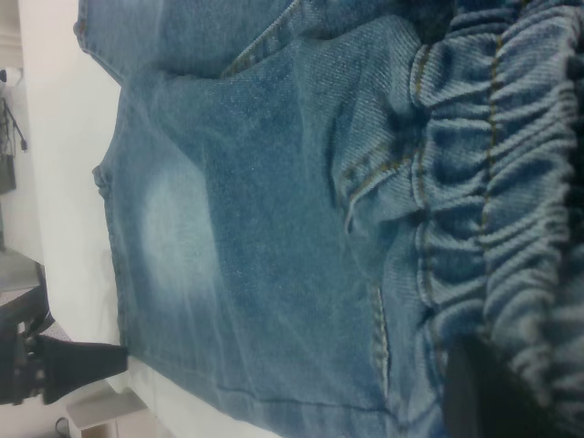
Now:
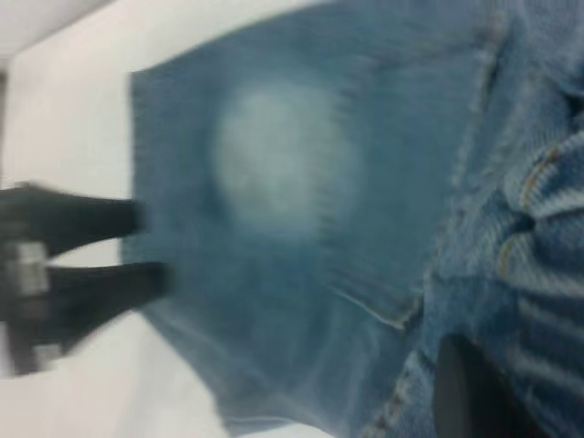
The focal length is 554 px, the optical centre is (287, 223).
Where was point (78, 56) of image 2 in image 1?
out of view
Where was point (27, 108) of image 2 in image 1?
out of view
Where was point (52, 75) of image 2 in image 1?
out of view
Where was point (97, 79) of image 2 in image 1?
out of view
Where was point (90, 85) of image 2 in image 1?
out of view
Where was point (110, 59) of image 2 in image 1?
out of view
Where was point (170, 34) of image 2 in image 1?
out of view
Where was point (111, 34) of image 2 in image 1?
out of view
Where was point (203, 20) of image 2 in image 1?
out of view
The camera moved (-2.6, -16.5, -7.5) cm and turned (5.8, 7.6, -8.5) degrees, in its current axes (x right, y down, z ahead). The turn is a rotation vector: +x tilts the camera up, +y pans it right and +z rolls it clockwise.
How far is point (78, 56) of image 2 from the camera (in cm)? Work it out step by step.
Match in image 1: out of view, so can't triangulate
Depth by eye ≈ 65.0 cm
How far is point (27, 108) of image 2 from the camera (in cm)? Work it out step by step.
Match in image 1: out of view, so can't triangulate
Depth by eye ≈ 80.5 cm
